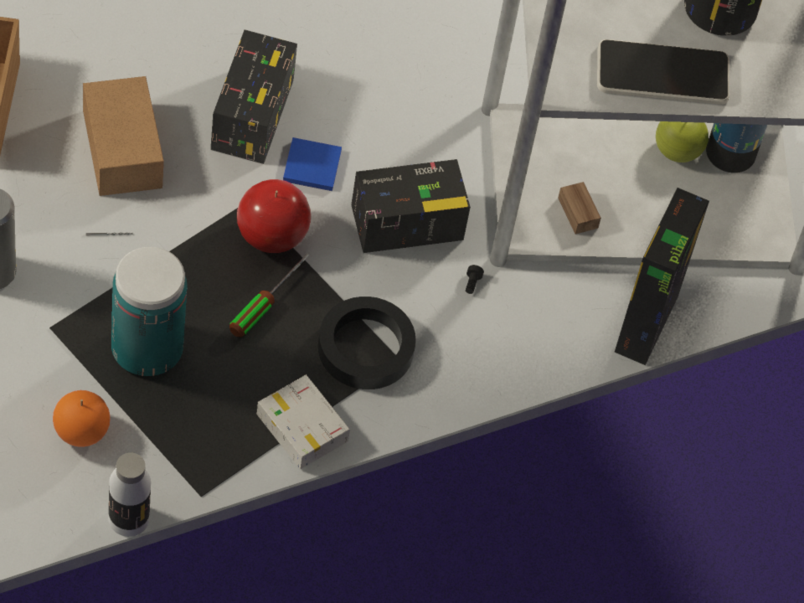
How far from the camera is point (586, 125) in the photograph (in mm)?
3401

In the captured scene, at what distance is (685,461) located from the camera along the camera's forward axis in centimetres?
408.9

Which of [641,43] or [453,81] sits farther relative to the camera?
[453,81]

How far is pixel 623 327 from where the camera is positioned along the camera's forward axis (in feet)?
10.51

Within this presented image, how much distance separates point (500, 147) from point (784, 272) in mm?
360

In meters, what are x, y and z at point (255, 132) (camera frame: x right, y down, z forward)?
(-0.168, -0.193, 3.294)

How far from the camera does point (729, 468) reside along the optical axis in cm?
409.0

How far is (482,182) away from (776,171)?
34.9 centimetres

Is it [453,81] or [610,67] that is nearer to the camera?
[610,67]

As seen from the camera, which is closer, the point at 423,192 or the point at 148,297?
the point at 148,297

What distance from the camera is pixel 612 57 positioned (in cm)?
309.6

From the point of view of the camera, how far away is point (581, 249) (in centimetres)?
330.4

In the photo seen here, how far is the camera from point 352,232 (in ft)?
10.83

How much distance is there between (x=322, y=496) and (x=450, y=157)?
785 millimetres

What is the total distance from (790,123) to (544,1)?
298 mm

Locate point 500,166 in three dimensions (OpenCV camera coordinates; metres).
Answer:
(0.115, -0.158, 3.357)

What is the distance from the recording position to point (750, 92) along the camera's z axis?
3099 millimetres
